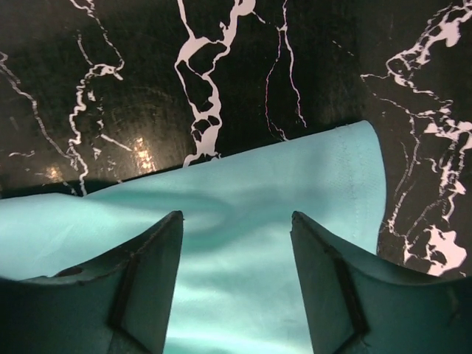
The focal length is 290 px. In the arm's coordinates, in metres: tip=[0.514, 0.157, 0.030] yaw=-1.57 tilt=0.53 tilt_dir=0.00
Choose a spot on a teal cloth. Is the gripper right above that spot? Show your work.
Teal cloth: pixel (238, 304)
Spot straight below the gripper: (235, 203)
Error right in the picture ≈ 0.001 m
Error up in the picture ≈ -0.064 m
Picture right, in the arm's axes = (cos(yaw), sin(yaw)) = (cos(-1.57), sin(-1.57)) = (0.001, -1.000)
Picture up, in the arm's axes = (-sin(yaw), cos(yaw)) = (1.000, 0.001)
Move = error right · picture right + error up · picture up = 0.001 · (0.001, -1.000) + (-0.064) · (1.000, 0.001) = (-0.064, -0.001) m
New position = tip + move = (0.514, 0.157) + (-0.064, -0.001) = (0.450, 0.156) m
Distance to move = √((-0.064)² + (-0.001)²) = 0.064 m
Lined up (within 0.02 m)? 0.064 ≥ 0.02, so no
